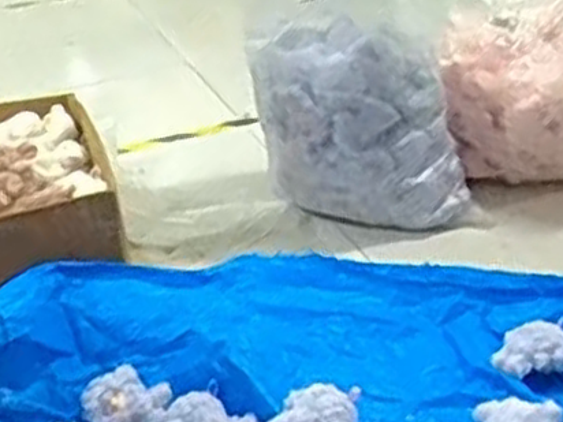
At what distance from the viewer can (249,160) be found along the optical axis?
2.278 meters

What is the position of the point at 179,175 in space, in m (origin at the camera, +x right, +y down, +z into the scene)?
(-0.236, -0.083, 2.252)

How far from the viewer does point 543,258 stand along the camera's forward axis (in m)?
1.966

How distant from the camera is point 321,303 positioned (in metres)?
1.647

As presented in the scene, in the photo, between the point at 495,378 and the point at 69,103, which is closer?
the point at 495,378

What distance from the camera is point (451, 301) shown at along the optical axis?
1.651 m

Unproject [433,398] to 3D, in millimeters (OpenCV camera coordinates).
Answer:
(237, 290, 1521)

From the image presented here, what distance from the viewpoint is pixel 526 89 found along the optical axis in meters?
1.803

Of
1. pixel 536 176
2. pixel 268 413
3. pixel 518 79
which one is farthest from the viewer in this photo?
pixel 536 176

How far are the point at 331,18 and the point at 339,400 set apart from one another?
76.3cm

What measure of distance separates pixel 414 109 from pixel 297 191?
0.326 meters

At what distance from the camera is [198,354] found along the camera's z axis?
58.62 inches

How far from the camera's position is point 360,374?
1.562 meters

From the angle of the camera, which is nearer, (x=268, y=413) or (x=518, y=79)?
(x=268, y=413)

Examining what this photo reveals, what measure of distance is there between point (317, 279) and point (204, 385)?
0.983ft

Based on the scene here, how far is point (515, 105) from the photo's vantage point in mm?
1851

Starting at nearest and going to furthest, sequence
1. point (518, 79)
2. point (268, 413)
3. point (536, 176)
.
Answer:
1. point (268, 413)
2. point (518, 79)
3. point (536, 176)

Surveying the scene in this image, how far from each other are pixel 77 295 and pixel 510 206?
957 mm

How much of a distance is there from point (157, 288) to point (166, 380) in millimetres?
147

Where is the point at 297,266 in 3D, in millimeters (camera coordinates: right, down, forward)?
(27, 97, 1690)

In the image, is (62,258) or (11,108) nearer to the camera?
(62,258)

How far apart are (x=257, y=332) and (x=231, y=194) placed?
20.57 inches

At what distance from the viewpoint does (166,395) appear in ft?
4.837
